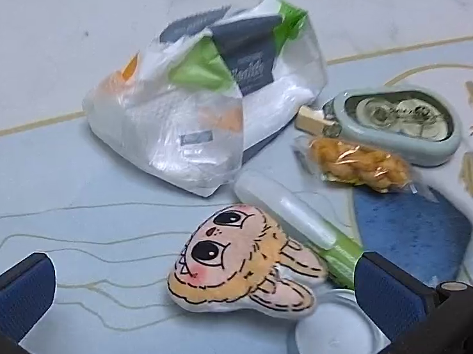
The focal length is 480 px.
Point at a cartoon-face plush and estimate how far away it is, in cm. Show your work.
Position in the image: (243, 271)
Endpoints: (179, 255), (325, 266)
Size in the image = √((325 - 179)² + (266 - 255)²) = 146 px
Physical size ≈ 5.6 cm
Distance from the camera = focal length × physical size / size in the image = 480 × 5.6 / 146 = 18.4 cm
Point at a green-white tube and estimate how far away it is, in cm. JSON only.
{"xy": [301, 223], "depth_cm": 19.7}
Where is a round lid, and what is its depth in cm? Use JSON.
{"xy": [333, 341], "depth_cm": 18.0}
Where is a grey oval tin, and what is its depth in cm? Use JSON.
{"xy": [400, 117], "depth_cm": 24.7}
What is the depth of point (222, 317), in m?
0.186
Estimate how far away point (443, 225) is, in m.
0.223
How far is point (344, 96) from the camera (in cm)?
25.1
